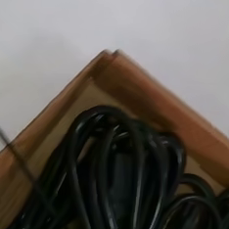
<question>Tell me: the surface at (x=13, y=121) or the surface at (x=105, y=215), which is nearer the camera?
Options: the surface at (x=105, y=215) | the surface at (x=13, y=121)</question>
<answer>the surface at (x=105, y=215)</answer>
<question>From this vantage point, how far off is the surface at (x=48, y=123)?
Options: 15.5 centimeters | 8.8 centimeters | 27.2 centimeters</question>
<answer>27.2 centimeters</answer>
<question>Need the camera-distance difference: the surface at (x=28, y=41) minus the surface at (x=48, y=182).
Options: 4.8 centimeters | 8.8 centimeters</question>
<answer>4.8 centimeters</answer>
<question>Tell me the distance between the camera and the surface at (x=206, y=151).
Options: 29.9 centimeters | 46.6 centimeters</question>
<answer>29.9 centimeters</answer>
<question>Give me the depth of the surface at (x=57, y=24).
Options: 142.7 centimeters | 52.1 centimeters | 31.5 centimeters | 86.2 centimeters</question>
<answer>31.5 centimeters</answer>
